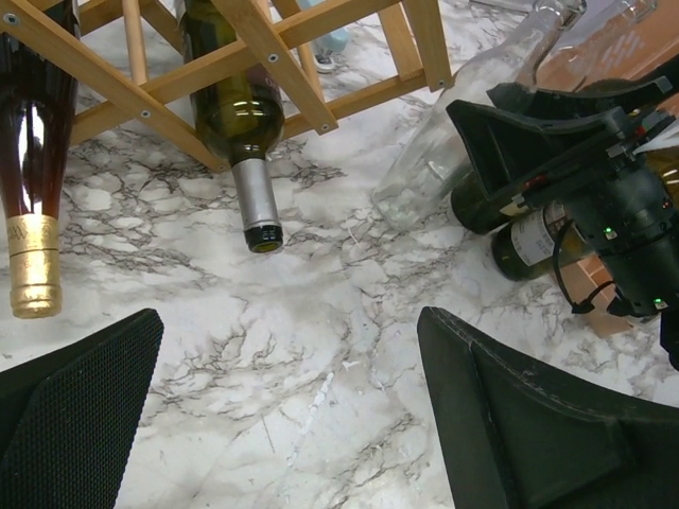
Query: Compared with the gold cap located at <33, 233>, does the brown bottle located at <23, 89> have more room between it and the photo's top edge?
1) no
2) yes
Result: 1) no
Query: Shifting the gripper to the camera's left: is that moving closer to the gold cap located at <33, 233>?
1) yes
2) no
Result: 1) yes
